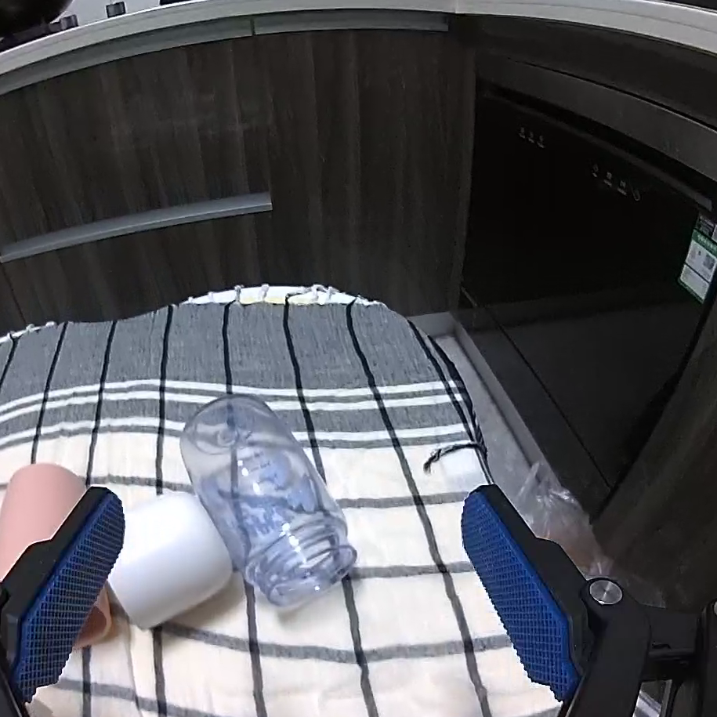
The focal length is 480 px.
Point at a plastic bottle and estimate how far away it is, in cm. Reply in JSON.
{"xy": [278, 521], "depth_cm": 23.8}
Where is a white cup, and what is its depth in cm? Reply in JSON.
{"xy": [174, 556], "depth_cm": 22.8}
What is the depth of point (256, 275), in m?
1.00
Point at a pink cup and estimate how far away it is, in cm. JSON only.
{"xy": [43, 493], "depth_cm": 25.8}
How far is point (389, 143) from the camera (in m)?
0.84
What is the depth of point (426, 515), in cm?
29.3
